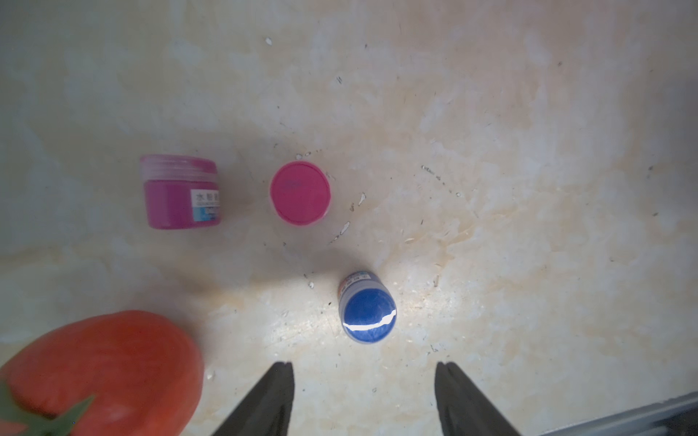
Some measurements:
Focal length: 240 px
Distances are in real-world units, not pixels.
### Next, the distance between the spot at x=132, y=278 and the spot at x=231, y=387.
~8.9 centimeters.

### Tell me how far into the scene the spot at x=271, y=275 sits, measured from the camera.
~15.9 centimeters.

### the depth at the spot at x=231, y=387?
~16.3 centimeters.

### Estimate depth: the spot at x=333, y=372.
~17.3 centimeters.

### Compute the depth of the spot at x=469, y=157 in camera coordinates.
~17.0 centimeters.

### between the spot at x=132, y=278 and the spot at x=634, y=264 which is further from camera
The spot at x=634, y=264.

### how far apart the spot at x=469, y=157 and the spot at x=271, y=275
~15.4 centimeters.

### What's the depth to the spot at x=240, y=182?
~15.0 centimeters.

